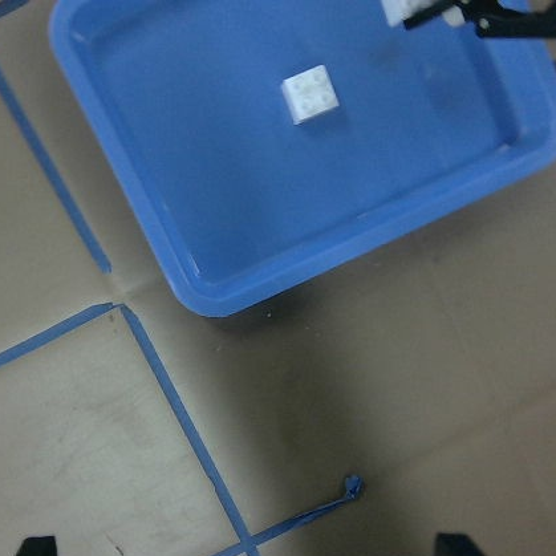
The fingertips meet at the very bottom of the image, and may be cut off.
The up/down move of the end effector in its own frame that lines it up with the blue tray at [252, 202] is 11.4 centimeters up.
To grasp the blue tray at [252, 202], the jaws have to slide right.
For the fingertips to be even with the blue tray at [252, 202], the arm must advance 35.2 centimeters.
